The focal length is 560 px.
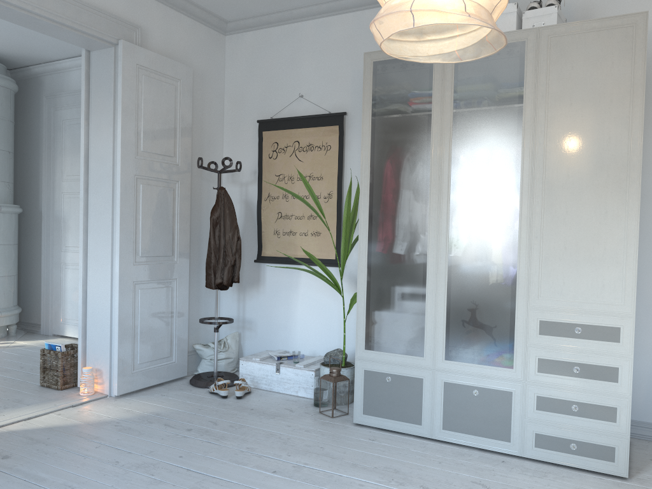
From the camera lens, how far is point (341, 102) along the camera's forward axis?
4170 millimetres

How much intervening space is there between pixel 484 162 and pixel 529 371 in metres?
3.36

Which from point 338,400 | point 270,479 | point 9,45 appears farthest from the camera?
point 9,45

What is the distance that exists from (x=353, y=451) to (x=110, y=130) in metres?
2.54

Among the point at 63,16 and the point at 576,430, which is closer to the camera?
the point at 576,430

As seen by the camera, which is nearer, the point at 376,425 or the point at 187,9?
the point at 376,425

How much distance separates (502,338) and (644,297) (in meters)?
2.04

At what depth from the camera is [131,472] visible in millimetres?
2603

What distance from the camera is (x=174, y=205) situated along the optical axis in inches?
162

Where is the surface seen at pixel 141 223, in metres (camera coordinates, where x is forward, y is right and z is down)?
(3.85, -1.26, -0.21)

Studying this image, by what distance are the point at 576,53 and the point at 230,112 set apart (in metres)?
2.79

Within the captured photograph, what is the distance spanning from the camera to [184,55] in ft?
14.0

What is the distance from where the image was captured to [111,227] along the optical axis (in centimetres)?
374

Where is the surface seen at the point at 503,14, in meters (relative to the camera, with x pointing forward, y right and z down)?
(3.02, 0.95, -1.29)

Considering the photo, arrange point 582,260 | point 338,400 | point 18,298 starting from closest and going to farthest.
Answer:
point 582,260 → point 338,400 → point 18,298

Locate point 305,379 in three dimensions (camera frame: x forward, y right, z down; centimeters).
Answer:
(387, -14, 86)

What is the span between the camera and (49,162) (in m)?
5.85

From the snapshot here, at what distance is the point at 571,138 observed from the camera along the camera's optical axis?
9.01 feet

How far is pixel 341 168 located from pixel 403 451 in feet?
6.80

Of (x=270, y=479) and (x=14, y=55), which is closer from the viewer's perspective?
(x=270, y=479)

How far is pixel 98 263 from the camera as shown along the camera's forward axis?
3.81 metres

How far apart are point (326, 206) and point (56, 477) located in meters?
2.48

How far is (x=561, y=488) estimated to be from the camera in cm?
255
